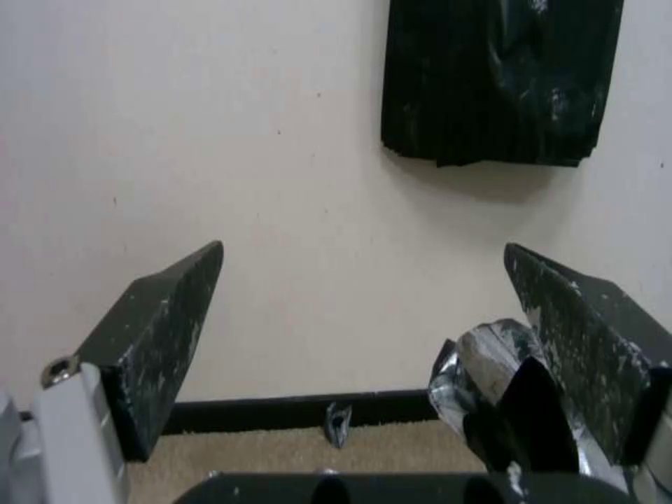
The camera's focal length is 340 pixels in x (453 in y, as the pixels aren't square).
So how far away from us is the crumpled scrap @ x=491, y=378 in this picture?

30.4 centimetres

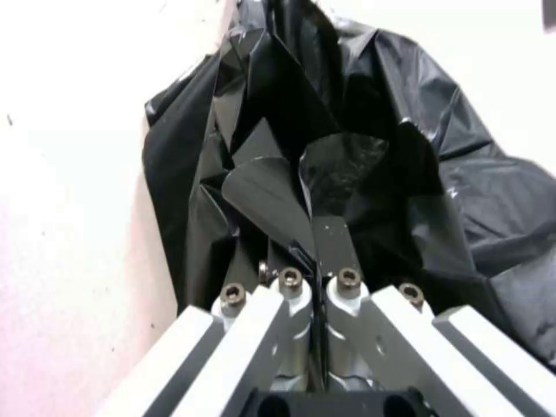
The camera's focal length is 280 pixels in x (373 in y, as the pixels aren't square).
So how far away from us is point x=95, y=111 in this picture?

23.2 centimetres

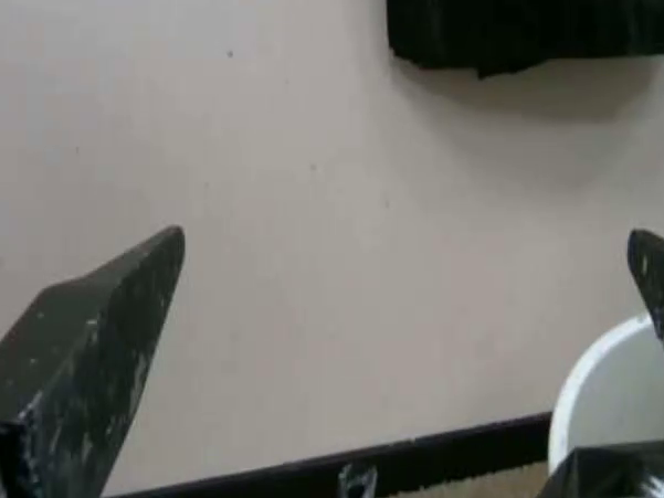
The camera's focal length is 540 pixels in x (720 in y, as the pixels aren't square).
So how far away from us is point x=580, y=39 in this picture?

48.7 centimetres

